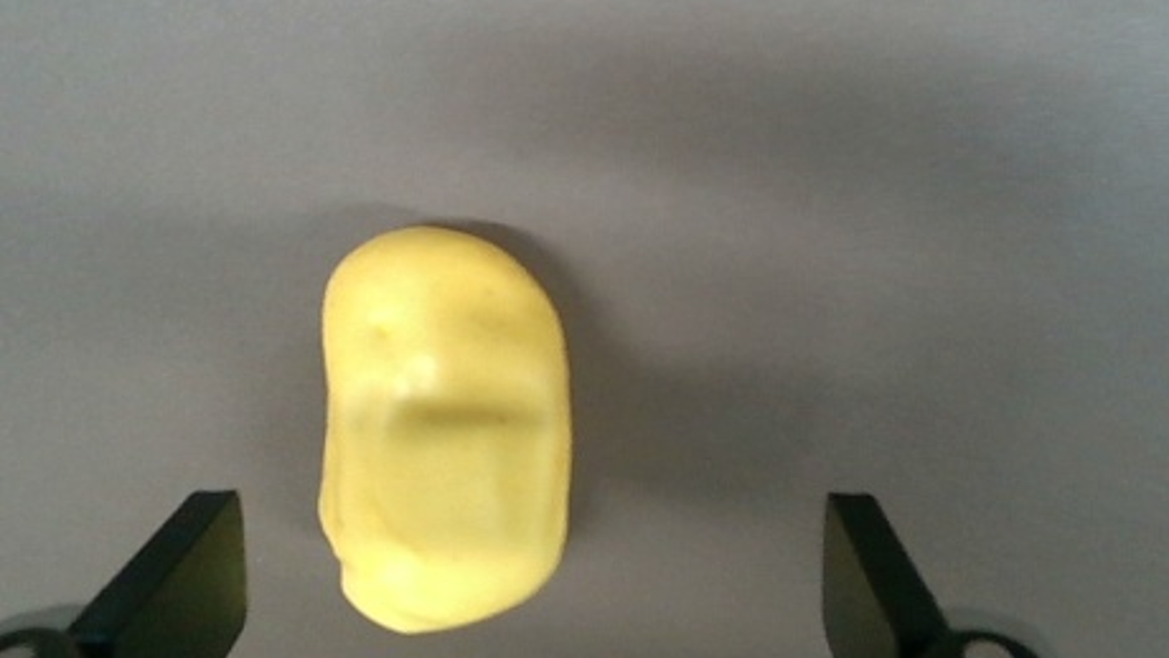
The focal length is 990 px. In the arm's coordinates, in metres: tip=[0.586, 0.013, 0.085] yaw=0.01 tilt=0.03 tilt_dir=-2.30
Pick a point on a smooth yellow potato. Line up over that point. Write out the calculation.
Smooth yellow potato: pixel (445, 351)
Going straight down, the gripper lands at: (553, 457)
Offset right in the image: about -0.021 m
Offset up in the image: about 0.025 m
Image right, in the arm's axes = (cos(yaw), sin(yaw)) = (cos(0.01), sin(0.01)) = (1.000, 0.010)
Image up, in the arm's axes = (-sin(yaw), cos(yaw)) = (-0.010, 1.000)
Move = offset right * image right + offset up * image up = -0.021 * (1.000, 0.010) + 0.025 * (-0.010, 1.000) = (-0.021, 0.025) m
Goal = tip + move = (0.586, 0.013) + (-0.021, 0.025) = (0.565, 0.038) m
Distance to move = sqrt((-0.021)^2 + 0.025^2) = 0.033 m
Lined up to begin with (within 0.02 m)? 0.033 >= 0.02, so no
